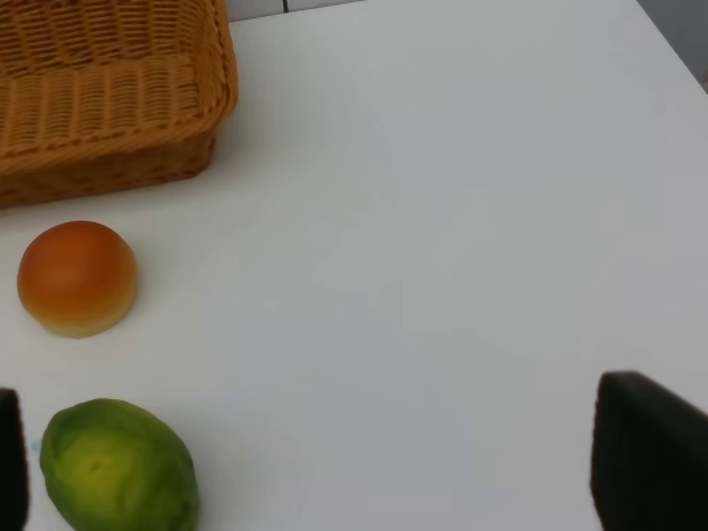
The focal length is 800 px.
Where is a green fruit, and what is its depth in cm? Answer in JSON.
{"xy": [119, 469], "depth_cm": 34.7}
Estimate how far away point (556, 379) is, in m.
0.409
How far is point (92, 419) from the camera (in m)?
0.366
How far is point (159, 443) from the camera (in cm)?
35.9
